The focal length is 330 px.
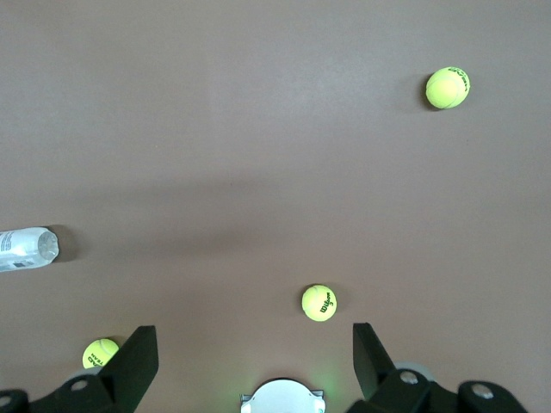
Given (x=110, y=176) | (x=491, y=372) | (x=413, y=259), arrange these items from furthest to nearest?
(x=491, y=372) > (x=413, y=259) > (x=110, y=176)

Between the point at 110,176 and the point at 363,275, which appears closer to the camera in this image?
the point at 110,176

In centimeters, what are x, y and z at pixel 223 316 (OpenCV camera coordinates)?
(-11.4, 22.7, 69.6)

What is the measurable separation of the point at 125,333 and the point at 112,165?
1.174ft

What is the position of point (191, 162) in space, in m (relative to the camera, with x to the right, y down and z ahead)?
(-0.160, -0.085, 0.619)

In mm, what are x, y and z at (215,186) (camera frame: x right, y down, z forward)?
(-117, -41, 630)

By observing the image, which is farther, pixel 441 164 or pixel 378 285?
pixel 378 285

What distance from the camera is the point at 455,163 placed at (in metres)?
0.62

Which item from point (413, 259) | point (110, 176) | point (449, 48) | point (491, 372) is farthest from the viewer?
point (491, 372)

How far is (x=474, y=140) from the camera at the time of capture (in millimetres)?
610

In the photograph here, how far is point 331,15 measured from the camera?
559 mm

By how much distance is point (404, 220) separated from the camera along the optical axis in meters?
0.65

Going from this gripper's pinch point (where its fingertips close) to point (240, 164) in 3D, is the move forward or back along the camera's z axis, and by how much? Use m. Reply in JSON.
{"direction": "forward", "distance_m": 0.457}

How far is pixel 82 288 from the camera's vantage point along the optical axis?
0.68m

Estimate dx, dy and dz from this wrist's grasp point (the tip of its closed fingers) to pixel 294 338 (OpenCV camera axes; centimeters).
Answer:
(4.6, 22.0, 54.6)

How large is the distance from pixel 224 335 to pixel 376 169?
46.5 centimetres

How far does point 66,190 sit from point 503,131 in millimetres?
825

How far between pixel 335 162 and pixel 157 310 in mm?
471

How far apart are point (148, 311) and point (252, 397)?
11.72 inches

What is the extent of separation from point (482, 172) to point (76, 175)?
768mm

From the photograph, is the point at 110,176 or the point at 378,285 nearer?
the point at 110,176

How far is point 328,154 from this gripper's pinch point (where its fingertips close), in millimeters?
491

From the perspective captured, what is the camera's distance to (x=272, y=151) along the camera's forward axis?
2.018ft

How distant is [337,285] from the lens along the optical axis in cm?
68.0

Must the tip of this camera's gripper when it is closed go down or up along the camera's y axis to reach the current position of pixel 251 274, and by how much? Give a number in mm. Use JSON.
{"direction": "down", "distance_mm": 76}

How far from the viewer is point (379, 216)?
645 mm

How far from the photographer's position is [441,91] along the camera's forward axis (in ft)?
1.79
